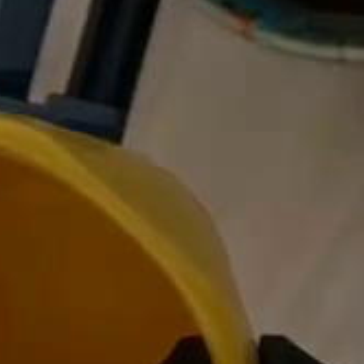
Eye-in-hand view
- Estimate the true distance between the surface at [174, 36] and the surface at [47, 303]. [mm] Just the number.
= 123
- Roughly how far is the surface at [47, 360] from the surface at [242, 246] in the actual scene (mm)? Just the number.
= 111
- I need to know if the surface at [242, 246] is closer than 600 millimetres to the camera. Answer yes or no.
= Yes
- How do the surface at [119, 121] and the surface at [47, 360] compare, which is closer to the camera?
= surface at [47, 360]
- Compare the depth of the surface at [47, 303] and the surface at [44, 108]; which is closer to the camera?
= surface at [47, 303]
